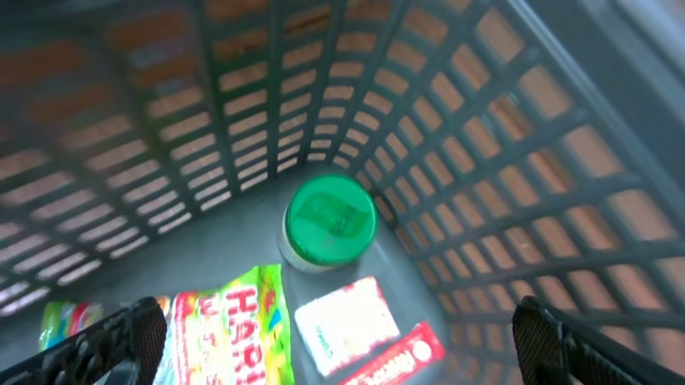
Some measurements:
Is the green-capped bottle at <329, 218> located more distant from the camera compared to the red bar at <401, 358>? No
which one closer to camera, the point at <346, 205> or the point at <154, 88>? point at <154, 88>
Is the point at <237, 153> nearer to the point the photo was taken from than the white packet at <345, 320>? Yes
